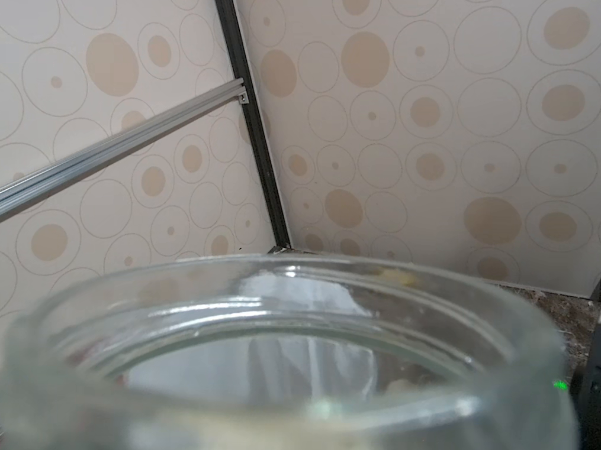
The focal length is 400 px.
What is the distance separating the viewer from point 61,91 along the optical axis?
0.637m

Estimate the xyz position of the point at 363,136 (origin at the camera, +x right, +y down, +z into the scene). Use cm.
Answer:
(13.9, -18.8, 88.5)

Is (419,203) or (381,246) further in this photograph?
(381,246)

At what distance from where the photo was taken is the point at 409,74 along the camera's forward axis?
0.768 metres

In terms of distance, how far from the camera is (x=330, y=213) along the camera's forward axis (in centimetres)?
104.3

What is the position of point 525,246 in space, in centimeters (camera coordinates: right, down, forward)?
(44.2, 3.6, 81.6)

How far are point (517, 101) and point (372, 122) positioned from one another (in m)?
0.274

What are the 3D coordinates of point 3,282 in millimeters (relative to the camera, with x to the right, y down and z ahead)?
(-467, 83, 606)

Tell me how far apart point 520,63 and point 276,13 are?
497mm

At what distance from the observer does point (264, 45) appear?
90.7 centimetres

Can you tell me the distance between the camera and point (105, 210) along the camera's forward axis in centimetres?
72.9

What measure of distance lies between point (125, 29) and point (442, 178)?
691 millimetres

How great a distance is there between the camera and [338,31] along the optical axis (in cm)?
79.8

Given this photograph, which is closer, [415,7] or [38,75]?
[38,75]

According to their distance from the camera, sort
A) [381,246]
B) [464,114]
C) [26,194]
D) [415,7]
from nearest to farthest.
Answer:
[26,194] → [415,7] → [464,114] → [381,246]

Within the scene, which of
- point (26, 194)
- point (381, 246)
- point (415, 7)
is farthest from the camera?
point (381, 246)

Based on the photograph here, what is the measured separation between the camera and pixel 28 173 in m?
0.603

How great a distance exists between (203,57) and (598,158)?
78.8cm

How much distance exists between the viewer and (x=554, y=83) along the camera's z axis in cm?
65.5

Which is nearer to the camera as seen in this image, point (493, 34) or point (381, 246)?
point (493, 34)

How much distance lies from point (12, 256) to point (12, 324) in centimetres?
10.3

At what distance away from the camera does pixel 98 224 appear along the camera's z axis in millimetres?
722

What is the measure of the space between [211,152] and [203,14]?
0.296 m
